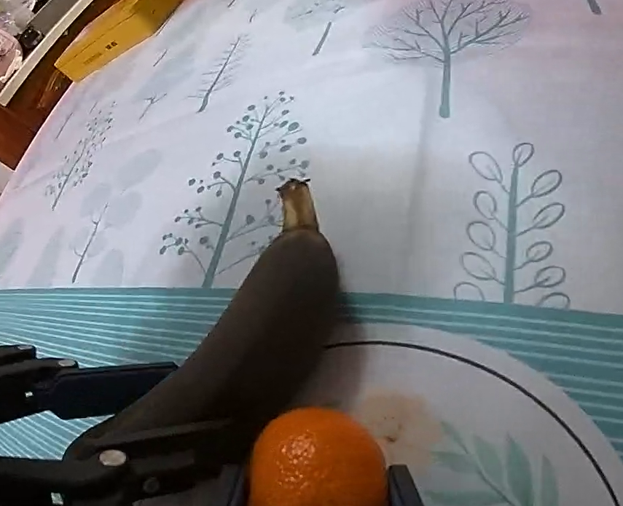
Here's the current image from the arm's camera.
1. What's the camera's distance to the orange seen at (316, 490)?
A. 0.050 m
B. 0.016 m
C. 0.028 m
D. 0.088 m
D
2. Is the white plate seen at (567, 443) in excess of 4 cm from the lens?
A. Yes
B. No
A
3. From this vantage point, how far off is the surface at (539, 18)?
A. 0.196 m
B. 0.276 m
A
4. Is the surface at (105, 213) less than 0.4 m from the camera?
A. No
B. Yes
B
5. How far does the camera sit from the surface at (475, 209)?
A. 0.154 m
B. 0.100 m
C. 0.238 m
A
